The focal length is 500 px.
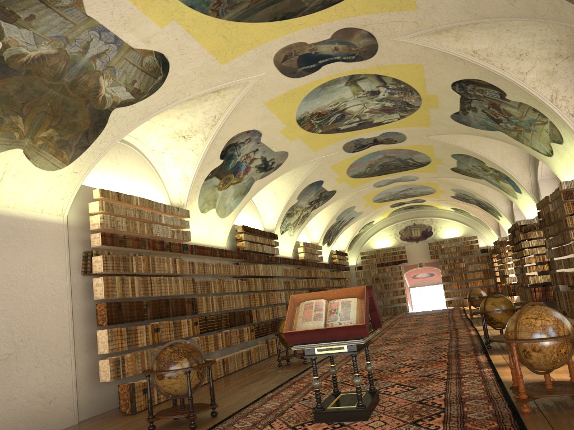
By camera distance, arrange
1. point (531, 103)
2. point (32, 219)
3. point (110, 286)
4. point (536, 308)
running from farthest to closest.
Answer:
point (531, 103) > point (110, 286) > point (32, 219) > point (536, 308)

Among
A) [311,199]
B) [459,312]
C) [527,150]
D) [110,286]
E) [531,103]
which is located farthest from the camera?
[459,312]

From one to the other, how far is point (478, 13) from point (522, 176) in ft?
37.0

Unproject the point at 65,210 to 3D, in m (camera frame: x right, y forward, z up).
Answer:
(-4.64, 10.41, 0.30)

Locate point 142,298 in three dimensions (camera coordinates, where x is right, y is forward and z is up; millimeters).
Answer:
(-3698, 12682, -1885)

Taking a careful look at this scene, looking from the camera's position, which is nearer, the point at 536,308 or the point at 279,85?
the point at 536,308

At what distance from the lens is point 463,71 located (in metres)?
12.1

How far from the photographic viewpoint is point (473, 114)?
1486 cm

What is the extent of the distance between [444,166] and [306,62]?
1284 centimetres

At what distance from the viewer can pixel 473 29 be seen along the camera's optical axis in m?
10.4

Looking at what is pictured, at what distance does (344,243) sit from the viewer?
36.9 metres

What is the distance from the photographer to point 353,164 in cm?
2176

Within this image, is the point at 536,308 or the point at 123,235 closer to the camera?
the point at 536,308

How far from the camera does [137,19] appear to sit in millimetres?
8700

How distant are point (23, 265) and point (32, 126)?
101 inches

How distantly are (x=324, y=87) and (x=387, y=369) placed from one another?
7.51 m

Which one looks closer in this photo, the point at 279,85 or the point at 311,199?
the point at 279,85

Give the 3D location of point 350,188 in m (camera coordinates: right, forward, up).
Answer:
(3.26, 25.50, 1.88)

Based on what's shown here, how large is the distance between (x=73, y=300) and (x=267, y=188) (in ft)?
37.8

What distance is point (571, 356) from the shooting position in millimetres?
6767

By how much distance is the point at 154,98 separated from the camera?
10.8 meters

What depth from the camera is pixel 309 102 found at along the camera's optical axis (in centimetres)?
1429

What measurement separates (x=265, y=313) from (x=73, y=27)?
12991 mm
